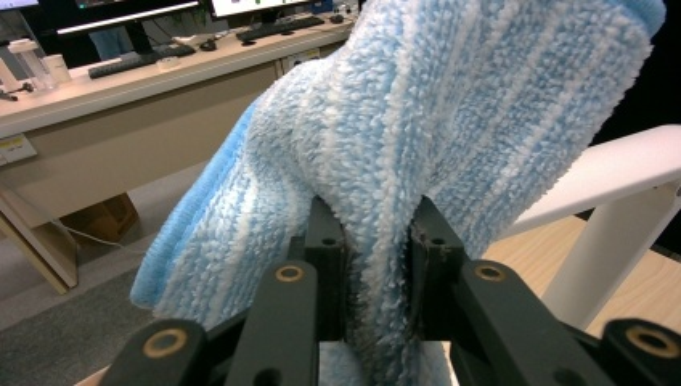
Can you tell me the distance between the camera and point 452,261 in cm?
7.5

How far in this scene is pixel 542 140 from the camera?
0.101m

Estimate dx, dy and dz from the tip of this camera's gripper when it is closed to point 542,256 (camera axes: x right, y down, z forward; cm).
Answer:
(30.0, 8.9, 41.9)

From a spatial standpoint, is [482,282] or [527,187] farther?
[527,187]

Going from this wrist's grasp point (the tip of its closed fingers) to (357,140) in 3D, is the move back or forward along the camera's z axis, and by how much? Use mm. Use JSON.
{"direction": "back", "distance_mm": 25}

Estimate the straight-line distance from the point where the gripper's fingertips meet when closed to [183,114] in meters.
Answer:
1.485

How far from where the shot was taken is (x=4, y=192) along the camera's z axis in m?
1.177

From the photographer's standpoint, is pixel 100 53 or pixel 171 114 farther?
pixel 100 53

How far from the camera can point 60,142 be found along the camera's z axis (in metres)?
1.203

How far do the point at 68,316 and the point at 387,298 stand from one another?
1.686 metres

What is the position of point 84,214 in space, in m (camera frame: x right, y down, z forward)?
(-1.130, 0.093, 1.526)

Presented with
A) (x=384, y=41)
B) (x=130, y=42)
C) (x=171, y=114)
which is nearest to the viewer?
(x=384, y=41)

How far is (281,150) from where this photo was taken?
10.5 cm

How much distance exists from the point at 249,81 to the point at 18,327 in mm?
1306

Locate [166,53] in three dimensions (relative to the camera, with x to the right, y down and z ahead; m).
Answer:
(-0.753, -0.604, 1.498)

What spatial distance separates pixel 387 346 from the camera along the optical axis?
8.5 centimetres

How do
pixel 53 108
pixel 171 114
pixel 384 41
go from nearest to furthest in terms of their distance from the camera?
pixel 384 41 < pixel 53 108 < pixel 171 114

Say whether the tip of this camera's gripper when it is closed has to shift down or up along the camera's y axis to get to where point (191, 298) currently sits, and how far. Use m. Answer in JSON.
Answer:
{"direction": "down", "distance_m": 0.023}

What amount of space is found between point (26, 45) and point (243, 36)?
781 millimetres

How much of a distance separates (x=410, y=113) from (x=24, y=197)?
5.251ft

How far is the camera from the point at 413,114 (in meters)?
0.088

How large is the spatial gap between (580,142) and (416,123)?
0.052 m

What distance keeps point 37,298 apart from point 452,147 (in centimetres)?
188.3

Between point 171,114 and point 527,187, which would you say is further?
point 171,114

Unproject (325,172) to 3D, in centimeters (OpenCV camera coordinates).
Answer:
(-0.4, -0.5, 9.1)

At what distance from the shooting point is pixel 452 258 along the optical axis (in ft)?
0.246

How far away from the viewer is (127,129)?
51.66 inches
